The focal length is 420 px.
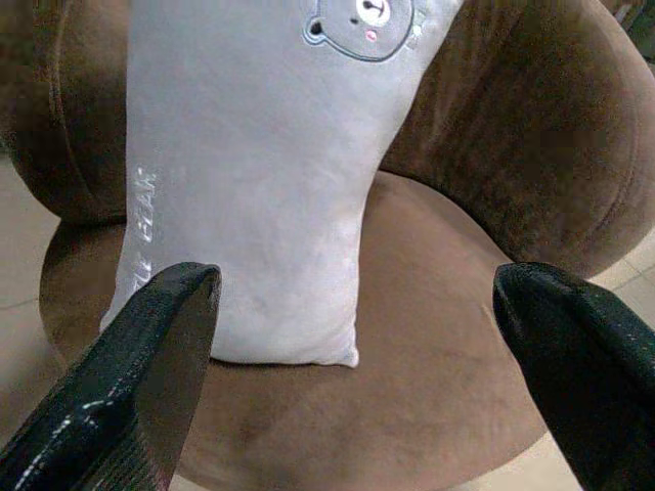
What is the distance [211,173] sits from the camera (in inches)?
13.38

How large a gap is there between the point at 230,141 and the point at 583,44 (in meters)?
0.511

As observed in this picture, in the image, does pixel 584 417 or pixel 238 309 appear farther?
pixel 238 309

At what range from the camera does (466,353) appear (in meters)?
0.499

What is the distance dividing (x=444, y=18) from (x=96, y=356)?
1.166 ft

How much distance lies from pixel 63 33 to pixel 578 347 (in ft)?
1.807

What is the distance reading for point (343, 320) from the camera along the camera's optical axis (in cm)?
43.1

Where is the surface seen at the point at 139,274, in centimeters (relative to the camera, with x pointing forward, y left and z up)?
(35.1, 15.6, -2.7)

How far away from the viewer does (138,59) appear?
1.081 feet

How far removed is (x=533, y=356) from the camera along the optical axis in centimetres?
8.8

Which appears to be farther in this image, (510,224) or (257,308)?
(510,224)

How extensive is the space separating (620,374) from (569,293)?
18 mm

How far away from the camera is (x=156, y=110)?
13.19 inches

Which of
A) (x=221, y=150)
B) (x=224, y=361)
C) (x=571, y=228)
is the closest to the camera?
(x=221, y=150)

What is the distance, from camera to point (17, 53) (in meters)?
0.430

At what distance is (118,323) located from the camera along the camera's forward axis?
6.8 cm

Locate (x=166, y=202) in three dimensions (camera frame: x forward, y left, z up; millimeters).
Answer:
(356, 136, 34)

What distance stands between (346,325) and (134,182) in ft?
0.807

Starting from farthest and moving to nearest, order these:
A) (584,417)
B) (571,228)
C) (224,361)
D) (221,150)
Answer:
(571,228), (224,361), (221,150), (584,417)

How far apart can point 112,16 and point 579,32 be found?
1.941 ft

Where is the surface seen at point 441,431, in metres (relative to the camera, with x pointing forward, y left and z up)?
(0.447, -0.124, -0.202)

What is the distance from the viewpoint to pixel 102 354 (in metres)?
0.062

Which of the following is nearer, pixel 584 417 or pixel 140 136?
pixel 584 417
